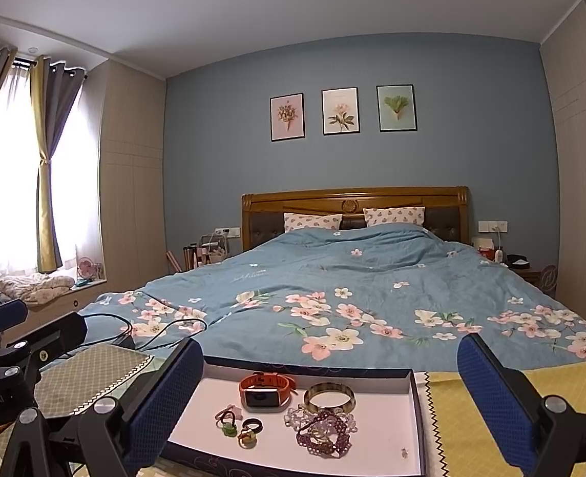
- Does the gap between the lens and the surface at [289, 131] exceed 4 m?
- no
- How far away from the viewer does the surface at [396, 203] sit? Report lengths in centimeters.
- 221.9 cm
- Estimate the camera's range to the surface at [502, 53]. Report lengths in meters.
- 1.883 m
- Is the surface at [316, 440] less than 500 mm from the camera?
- yes
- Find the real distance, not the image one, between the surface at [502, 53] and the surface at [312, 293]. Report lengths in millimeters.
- 2597 mm
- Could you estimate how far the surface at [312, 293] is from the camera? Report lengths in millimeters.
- 982 mm
